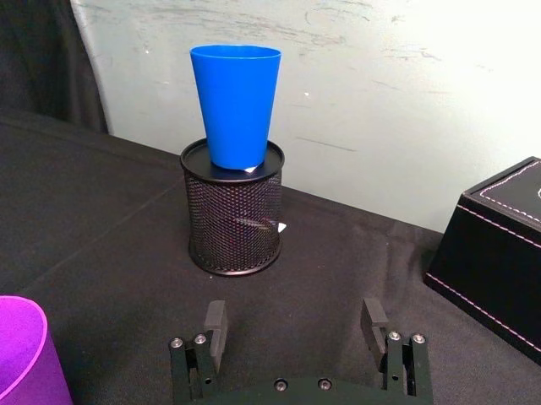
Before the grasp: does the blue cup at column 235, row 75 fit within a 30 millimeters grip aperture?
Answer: No.
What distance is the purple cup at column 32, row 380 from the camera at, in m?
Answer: Its depth is about 0.133 meters.
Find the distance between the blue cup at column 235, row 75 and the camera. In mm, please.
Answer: It's about 208 millimeters away.
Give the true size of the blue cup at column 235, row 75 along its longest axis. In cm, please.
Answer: Maybe 9.6 centimeters.
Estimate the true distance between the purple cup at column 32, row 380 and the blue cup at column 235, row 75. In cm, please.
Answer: 18.5 centimeters or so.
